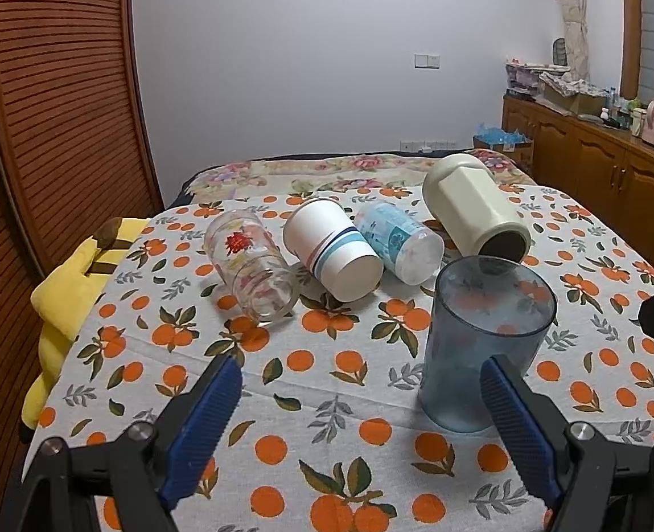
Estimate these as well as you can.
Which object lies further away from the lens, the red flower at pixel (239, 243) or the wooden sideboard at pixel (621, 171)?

The wooden sideboard

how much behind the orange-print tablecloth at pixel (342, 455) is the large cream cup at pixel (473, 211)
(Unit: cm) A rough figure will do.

12 centimetres

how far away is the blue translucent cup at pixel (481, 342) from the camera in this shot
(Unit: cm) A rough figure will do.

15 centimetres

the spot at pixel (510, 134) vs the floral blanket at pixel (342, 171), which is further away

The spot at pixel (510, 134)

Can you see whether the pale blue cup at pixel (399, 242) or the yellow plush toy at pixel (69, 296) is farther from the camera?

The yellow plush toy

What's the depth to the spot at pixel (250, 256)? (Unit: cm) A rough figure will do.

28 centimetres

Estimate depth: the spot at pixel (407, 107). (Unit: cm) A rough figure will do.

208 centimetres

